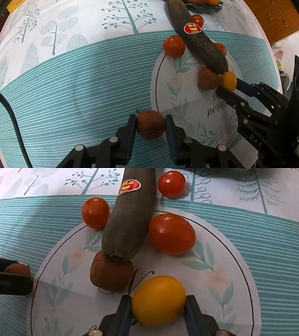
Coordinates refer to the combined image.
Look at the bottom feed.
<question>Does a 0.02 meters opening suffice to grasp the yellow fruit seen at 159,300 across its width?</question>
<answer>Nope</answer>
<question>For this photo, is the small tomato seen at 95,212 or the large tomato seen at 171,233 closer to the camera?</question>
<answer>large tomato</answer>
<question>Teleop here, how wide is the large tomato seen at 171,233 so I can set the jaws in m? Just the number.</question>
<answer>0.035</answer>
